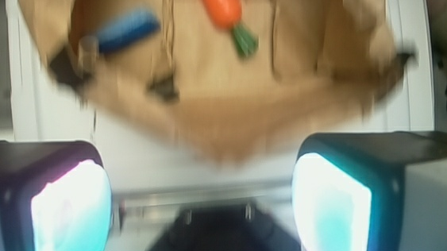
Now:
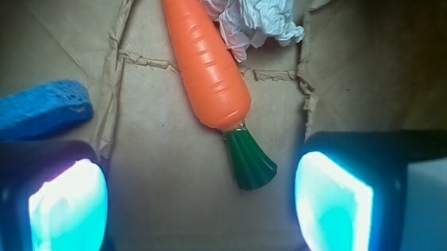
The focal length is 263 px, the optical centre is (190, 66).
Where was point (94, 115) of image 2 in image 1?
[162, 26]
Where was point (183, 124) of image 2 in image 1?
[208, 29]
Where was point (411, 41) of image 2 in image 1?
out of view
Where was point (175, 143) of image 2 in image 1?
[204, 39]
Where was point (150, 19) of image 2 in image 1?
out of view
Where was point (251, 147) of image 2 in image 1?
[243, 33]
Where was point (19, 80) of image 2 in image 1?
[119, 14]
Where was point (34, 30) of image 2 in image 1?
out of view
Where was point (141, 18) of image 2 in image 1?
out of view
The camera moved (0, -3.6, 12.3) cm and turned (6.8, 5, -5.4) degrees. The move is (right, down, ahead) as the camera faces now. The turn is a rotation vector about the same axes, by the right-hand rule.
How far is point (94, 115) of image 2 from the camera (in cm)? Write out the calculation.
Same point in image 1: (162, 26)
Lens distortion: small
With the camera's turn undone = (162, 26) rotated by (-6.8, -5, 5.4) degrees = (141, 54)
Shift in y = 54 - 115 = -61 px
Pixels from centre = 54 - 66 = -12 px
Depth = (focal length * move down - pixels from centre * move ahead) / shift = (263 * (-3.6) - (-12) * 12.3) / (-61) = (-946.8 - (-147.6)) / (-61) = -799.2 / (-61) = 13.1 cm
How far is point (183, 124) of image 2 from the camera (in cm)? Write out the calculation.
Same point in image 1: (208, 29)
Lens distortion: small
With the camera's turn undone = (208, 29) rotated by (-6.8, -5, 5.4) degrees = (187, 61)
Shift in y = 61 - 124 = -63 px
Pixels from centre = 61 - 66 = -5 px
Depth = (focal length * move down - pixels from centre * move ahead) / shift = (263 * (-3.6) - (-5) * 12.3) / (-63) = (-946.8 - (-61.5)) / (-63) = -885.3 / (-63) = 14.1 cm
